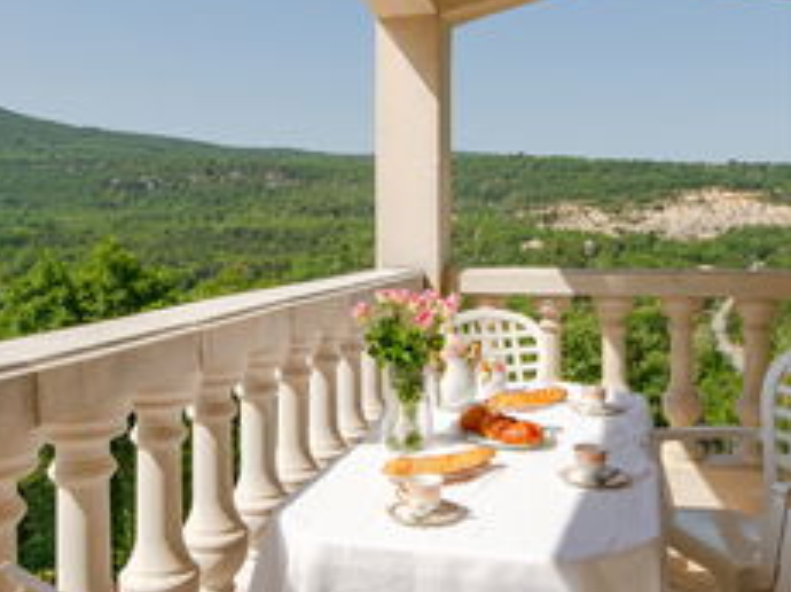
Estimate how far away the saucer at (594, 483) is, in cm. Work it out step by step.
Opposite edges: (560, 478), (633, 480)
Actual size ≈ 15.4 cm
Size in the image = √((633 - 560)² + (480 - 478)²) = 73 px
Focal length ≈ 880 px
Distance from the camera = focal length × actual size / size in the image = 880 × 15.4 / 73 = 185.6 cm
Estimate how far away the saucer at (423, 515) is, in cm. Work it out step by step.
Opposite edges: (390, 518), (468, 512)
Actual size ≈ 14.6 cm
Size in the image = √((468 - 390)² + (518 - 512)²) = 78 px
Distance from the camera = focal length × actual size / size in the image = 880 × 14.6 / 78 = 164.7 cm
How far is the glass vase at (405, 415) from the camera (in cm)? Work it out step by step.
Opposite edges: (406, 370), (405, 451)
Actual size ≈ 19.2 cm
Size in the image = √((406 - 405)² + (451 - 370)²) = 81 px
Distance from the camera = focal length × actual size / size in the image = 880 × 19.2 / 81 = 208.6 cm
